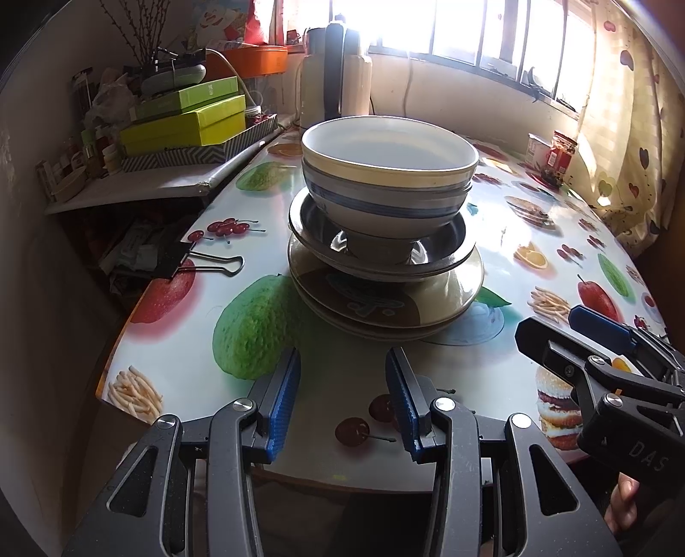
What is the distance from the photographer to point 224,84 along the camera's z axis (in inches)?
14.13

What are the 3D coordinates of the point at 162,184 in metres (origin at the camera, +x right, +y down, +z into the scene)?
(-0.302, -0.175, 0.345)

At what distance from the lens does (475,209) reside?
29.9 cm

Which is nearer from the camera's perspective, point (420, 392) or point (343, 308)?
point (420, 392)

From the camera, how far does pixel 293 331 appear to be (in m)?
0.177

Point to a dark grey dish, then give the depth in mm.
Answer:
(377,253), 167 mm

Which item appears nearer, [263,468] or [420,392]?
[420,392]

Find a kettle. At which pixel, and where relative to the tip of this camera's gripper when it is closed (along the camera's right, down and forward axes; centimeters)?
(338, 73), offset (-0.3, -36.8, 17.9)

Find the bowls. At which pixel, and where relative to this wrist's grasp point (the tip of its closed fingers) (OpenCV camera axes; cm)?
(388,180), offset (2.2, -8.4, -1.8)

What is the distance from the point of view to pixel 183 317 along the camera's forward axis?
0.179 metres

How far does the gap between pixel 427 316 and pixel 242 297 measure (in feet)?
0.445

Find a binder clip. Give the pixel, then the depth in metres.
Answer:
(201, 262), 0.220 metres

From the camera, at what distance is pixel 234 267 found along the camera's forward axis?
0.710ft

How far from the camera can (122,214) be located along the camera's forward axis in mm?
611

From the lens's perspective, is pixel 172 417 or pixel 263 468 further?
pixel 263 468

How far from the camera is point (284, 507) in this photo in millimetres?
102

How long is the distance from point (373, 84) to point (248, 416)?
0.787 metres

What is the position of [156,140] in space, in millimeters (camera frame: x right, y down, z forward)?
(-359, -287, 358)

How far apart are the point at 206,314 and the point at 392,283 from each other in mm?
139

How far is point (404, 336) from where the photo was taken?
15.1cm

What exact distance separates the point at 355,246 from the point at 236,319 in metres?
0.101
